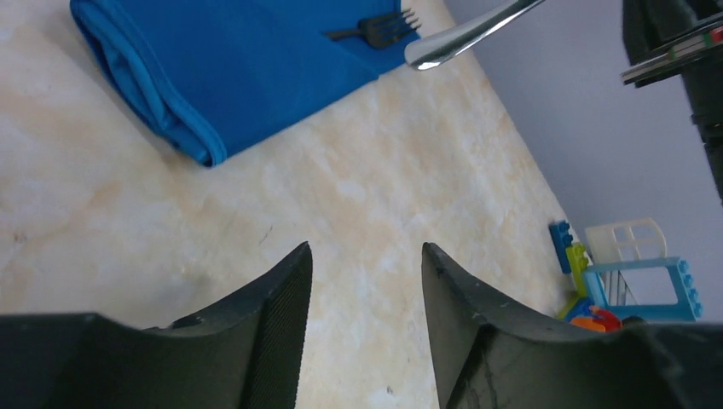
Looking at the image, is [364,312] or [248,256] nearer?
[248,256]

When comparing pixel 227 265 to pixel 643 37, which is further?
pixel 643 37

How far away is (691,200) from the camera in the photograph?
1.602 feet

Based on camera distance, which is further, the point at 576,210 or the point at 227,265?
the point at 576,210

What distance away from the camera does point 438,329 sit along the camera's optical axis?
4.29 inches

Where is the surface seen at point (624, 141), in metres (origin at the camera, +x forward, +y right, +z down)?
(0.478, 0.337, -0.083)

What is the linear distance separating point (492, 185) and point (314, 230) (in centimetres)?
24.2

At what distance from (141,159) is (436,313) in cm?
14.9

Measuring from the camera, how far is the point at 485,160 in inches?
15.77

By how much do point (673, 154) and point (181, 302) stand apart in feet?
1.859

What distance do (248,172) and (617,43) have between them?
44.6 centimetres

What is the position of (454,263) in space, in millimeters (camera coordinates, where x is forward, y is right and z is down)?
(121, 28, 19)

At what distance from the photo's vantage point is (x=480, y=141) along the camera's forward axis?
1.321 ft

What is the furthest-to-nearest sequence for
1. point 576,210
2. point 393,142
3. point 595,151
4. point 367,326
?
point 576,210 → point 595,151 → point 393,142 → point 367,326

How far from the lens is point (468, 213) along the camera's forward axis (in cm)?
35.1

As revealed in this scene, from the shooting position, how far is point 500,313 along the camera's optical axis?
7.9 cm

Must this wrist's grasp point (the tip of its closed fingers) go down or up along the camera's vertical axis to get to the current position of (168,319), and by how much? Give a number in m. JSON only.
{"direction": "down", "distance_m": 0.032}

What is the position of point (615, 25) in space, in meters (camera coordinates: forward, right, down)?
(0.408, 0.277, -0.201)

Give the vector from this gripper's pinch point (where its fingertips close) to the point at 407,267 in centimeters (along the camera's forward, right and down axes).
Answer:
(12.5, 2.9, 2.7)

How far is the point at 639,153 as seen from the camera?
0.480 metres

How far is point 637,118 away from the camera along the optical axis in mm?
455

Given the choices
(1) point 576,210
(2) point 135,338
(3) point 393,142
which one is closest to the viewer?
(2) point 135,338

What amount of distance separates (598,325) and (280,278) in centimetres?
38.5

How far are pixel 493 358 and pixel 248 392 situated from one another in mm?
45

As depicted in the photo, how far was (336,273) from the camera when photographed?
230 mm

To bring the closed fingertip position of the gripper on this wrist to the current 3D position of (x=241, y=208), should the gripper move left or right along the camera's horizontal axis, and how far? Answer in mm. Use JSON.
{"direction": "left", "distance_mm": 68}

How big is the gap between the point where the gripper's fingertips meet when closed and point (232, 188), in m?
0.091
